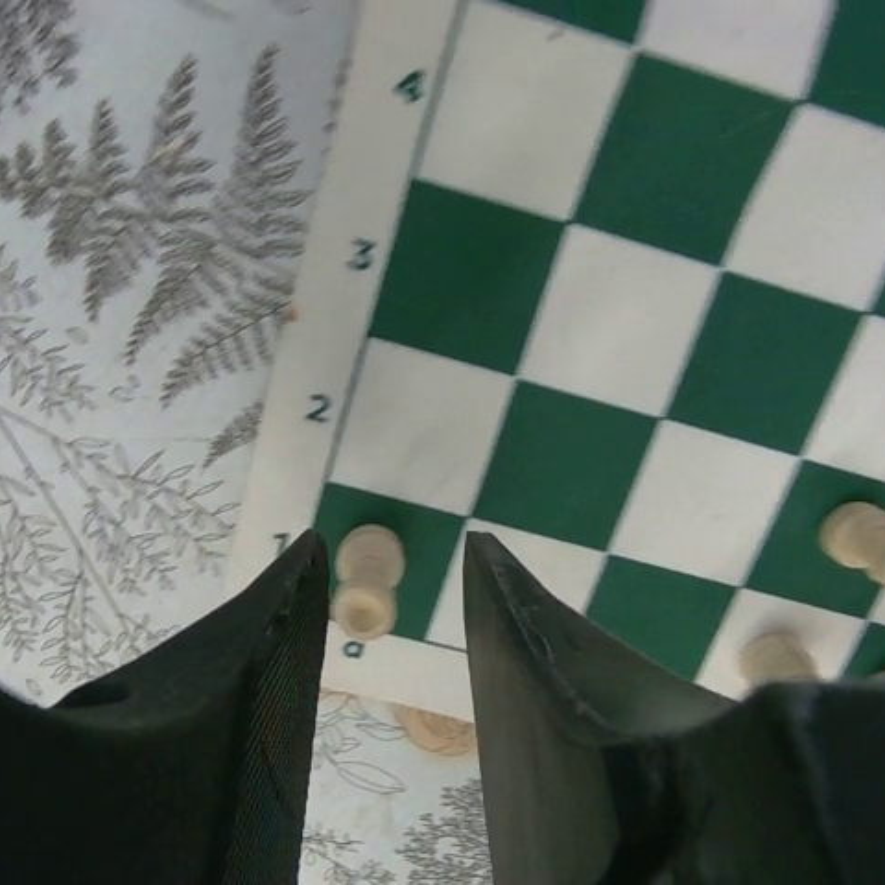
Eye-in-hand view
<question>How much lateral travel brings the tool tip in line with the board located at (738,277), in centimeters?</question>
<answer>From here, 7.8 cm to the right.</answer>
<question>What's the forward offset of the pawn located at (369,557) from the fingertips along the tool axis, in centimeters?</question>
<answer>Approximately 2.2 cm.</answer>
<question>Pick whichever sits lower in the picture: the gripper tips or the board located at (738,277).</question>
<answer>In the picture, the gripper tips appear lower than the board located at (738,277).</answer>
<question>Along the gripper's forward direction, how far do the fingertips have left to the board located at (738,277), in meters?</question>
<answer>About 0.065 m, forward only.</answer>
